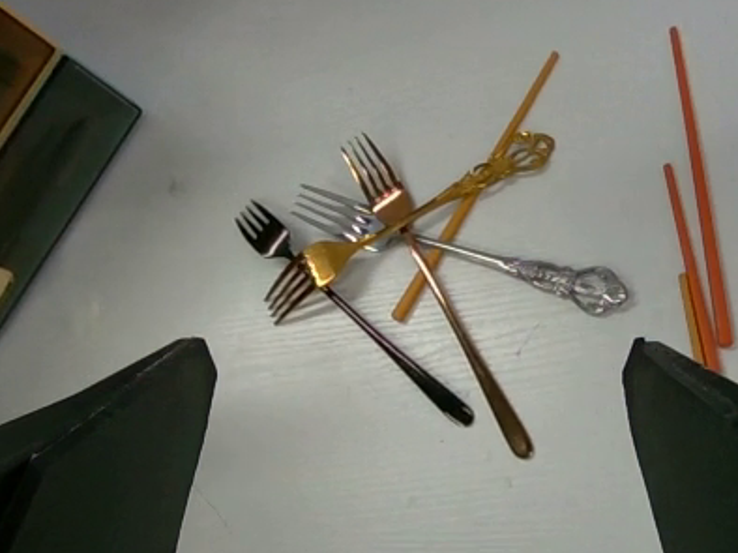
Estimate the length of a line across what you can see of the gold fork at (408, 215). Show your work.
Actual span ≈ 19.7 cm
Edges: (267, 300), (544, 135)
Span in pixels = √((544 - 267)² + (300 - 135)²) = 322 px
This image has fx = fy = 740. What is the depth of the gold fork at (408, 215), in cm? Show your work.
Distance from the camera = focal length · actual span / span in pixels = 740 · 19.7 / 322 = 45.3 cm
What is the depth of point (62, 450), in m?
0.090
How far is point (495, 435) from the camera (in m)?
0.389
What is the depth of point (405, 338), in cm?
42.3
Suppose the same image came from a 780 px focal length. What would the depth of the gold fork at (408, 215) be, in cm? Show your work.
Distance from the camera = focal length · actual span / span in pixels = 780 · 19.7 / 322 = 47.7 cm
